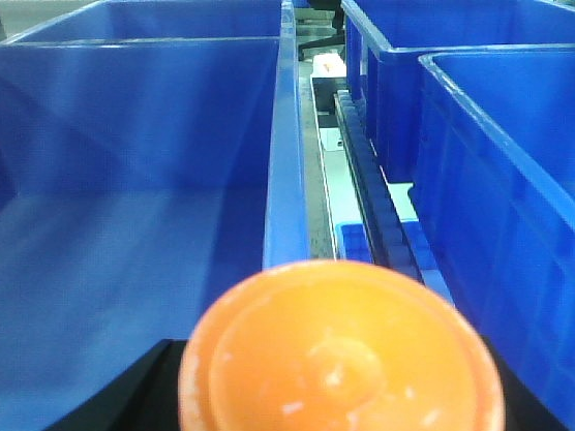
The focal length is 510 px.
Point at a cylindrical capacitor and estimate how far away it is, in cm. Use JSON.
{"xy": [342, 376], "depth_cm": 7.7}
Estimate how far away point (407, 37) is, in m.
0.928
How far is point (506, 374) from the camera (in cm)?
9.4
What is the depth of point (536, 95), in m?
0.576
